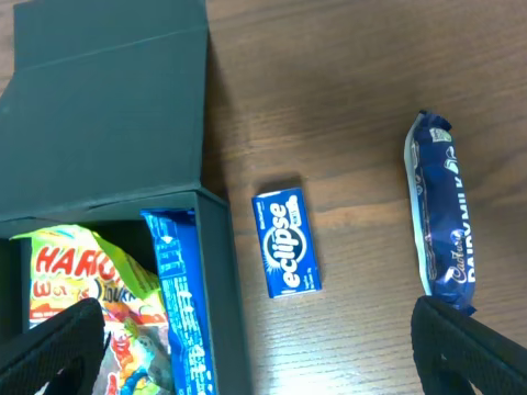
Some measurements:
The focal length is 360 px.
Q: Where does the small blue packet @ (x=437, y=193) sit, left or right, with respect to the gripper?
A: right
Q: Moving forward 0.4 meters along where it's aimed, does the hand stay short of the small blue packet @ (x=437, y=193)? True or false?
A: False
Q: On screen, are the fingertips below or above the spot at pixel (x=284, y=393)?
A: Above
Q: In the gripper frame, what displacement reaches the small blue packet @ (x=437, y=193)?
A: Right: 0.128 meters, down: 0.030 meters, forward: 0.155 meters
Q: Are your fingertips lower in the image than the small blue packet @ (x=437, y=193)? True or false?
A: True
